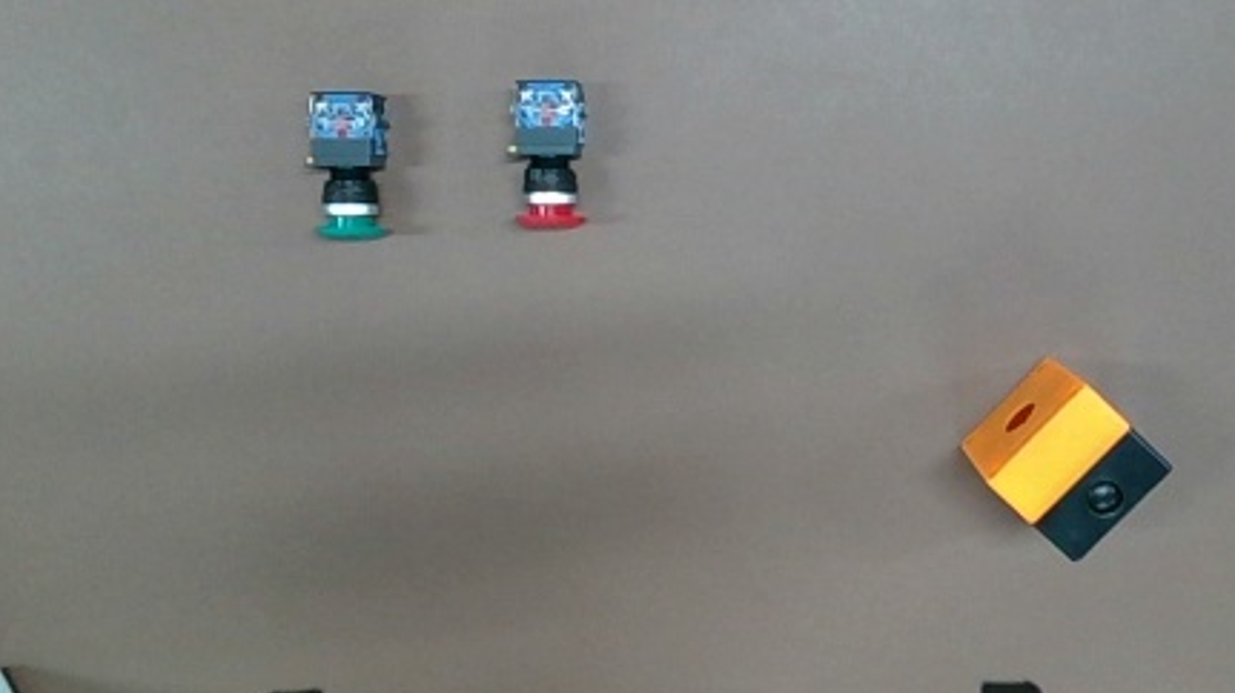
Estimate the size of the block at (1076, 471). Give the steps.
Real size ≈ 8.6 cm
Endpoints: (1006, 401), (1121, 516)
Apparent size = √((1121 - 1006)² + (516 - 401)²) = 163 px
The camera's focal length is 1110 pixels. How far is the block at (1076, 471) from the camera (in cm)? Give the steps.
Depth = focal length · real size / apparent size = 1110 · 8.6 / 163 = 58.6 cm
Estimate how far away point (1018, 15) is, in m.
0.604
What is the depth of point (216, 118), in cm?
61.8
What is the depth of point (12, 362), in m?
0.640
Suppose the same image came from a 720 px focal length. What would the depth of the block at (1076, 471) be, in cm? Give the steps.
Depth = focal length · real size / apparent size = 720 · 8.6 / 163 = 38.0 cm
